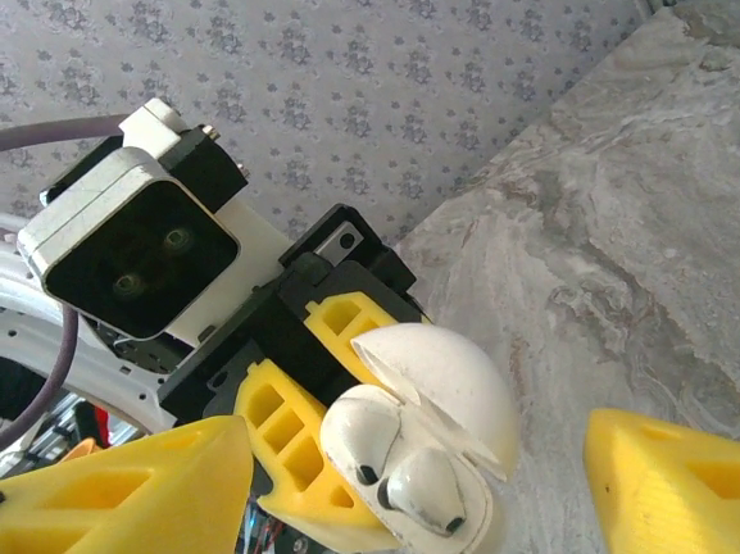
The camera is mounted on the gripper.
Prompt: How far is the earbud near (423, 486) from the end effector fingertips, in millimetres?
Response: About 13 millimetres.

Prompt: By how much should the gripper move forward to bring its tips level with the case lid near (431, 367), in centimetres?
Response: That'd be 1.2 centimetres.

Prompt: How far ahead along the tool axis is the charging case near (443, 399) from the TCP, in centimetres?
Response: About 0.5 centimetres, forward only.

